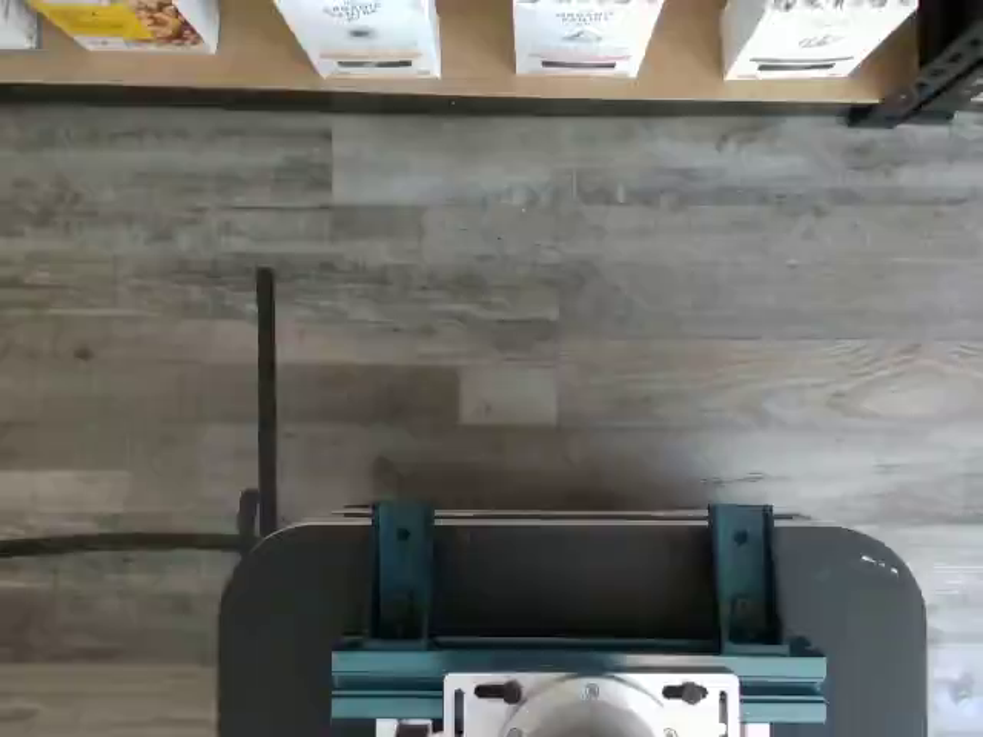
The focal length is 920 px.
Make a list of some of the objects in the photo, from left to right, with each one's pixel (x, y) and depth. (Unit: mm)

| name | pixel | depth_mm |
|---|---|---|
| white box | [340, 37] | 818 |
| white box | [579, 37] | 809 |
| white box | [761, 39] | 802 |

